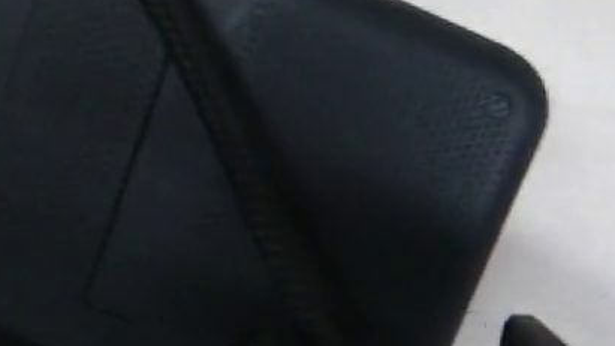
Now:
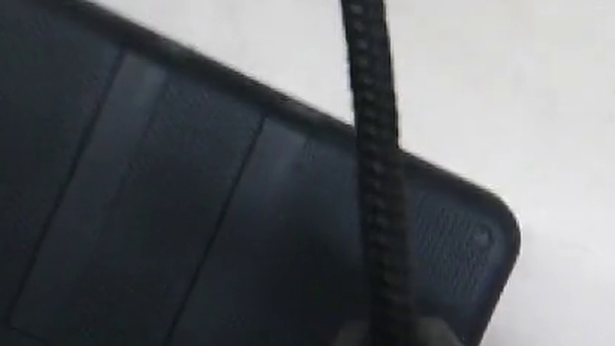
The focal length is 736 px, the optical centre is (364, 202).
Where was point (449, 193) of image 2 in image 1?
[456, 51]
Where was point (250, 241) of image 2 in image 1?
[198, 121]
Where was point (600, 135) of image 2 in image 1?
out of view
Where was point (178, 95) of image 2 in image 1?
out of view
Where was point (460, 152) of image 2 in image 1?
out of view
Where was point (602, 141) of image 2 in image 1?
out of view
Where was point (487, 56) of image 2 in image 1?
out of view
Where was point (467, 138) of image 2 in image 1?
out of view
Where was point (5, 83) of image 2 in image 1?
out of view
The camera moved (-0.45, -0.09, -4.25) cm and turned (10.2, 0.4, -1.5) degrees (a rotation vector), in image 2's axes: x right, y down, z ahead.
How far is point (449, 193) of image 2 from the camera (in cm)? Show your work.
Match in image 1: (456, 51)
Lens distortion: small
Without the rotation = (456, 51) rotated by (-10.2, -0.4, 1.5) degrees = (451, 186)
Disparity in y = 186 - 193 = -7 px, too small to triangulate
Estimated depth ≈ 18.9 cm
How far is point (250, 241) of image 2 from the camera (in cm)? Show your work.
Match in image 1: (198, 121)
Lens distortion: small
Without the rotation = (198, 121) rotated by (-10.2, -0.4, 1.5) degrees = (194, 248)
Disparity in x = 194 - 250 = -56 px
Pixels from centre = 194 - 364 = -170 px
Depth = (focal length * move right - pixels from centre * move ahead) / disparity = (736 * (-0.45) - (-170) * (-4.25)) / (-56) = (-331.2 - 722.5) / (-56) = -1053.7 / (-56) = 18.8 cm
